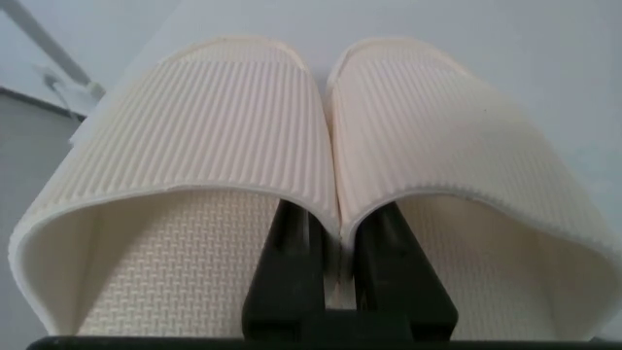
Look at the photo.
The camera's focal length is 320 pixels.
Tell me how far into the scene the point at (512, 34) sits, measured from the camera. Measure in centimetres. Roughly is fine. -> Around 30cm
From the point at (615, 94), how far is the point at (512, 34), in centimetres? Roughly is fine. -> Around 10cm
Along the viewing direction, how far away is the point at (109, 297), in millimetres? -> Around 150mm
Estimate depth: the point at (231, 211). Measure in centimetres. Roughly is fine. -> Around 17cm
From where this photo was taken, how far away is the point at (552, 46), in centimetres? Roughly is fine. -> Around 29cm
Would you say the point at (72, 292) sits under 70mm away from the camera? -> No
